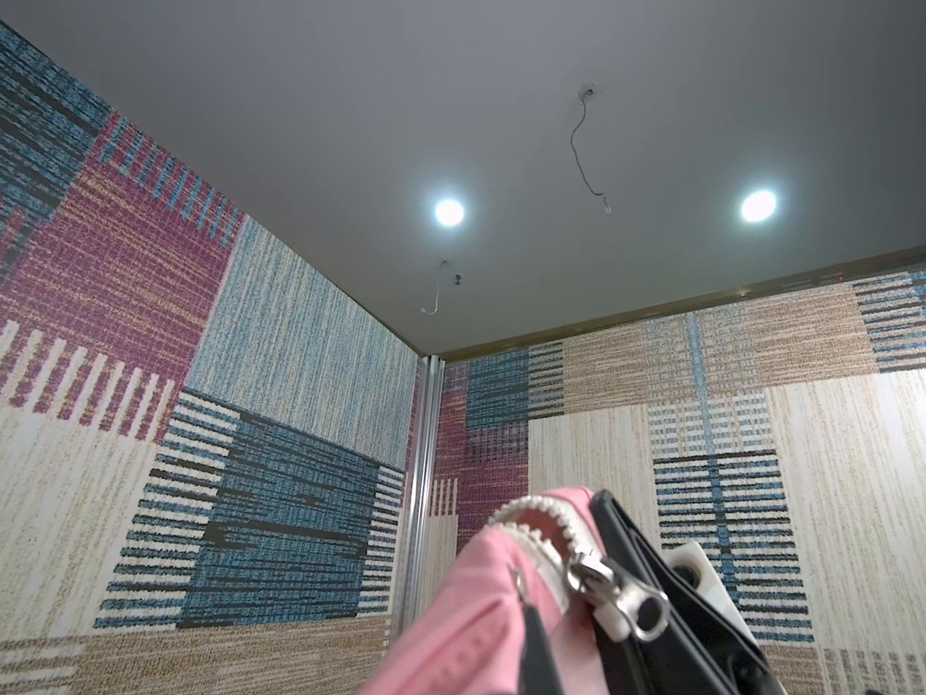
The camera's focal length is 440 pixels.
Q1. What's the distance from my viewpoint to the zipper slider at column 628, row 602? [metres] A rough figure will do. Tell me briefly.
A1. Its depth is about 0.11 meters.

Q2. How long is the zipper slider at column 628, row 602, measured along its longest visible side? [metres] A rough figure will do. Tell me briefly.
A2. 0.03 meters or so.

